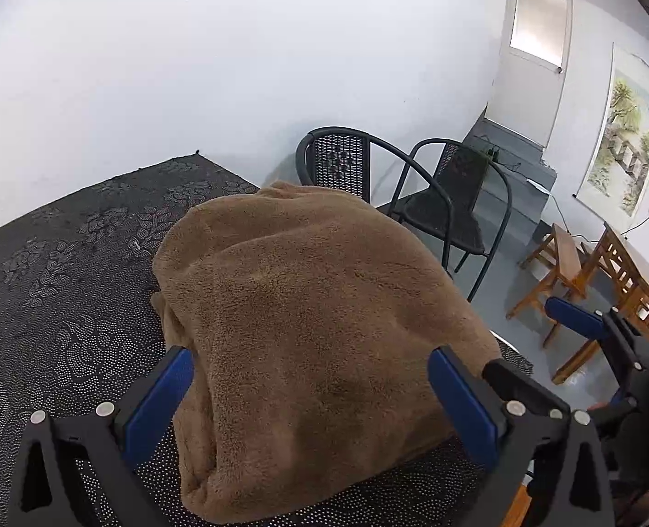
What's the distance to pixel 198,340 from the camera position?
[a] 8 centimeters [b] 4 centimeters [c] 14 centimeters [d] 2 centimeters
c
Tell me which of pixel 539,198 and pixel 328,159 sits nearer to the lens.
[a] pixel 539,198 [b] pixel 328,159
b
How far into the scene is pixel 318,252, counting from the camera?
[a] 10 centimeters [b] 19 centimeters
b
need distance pixel 498,286 to pixel 198,340
[a] 118 centimeters [b] 171 centimeters [c] 81 centimeters
b
Camera distance of pixel 265,210?
[a] 23 centimeters [b] 12 centimeters
a
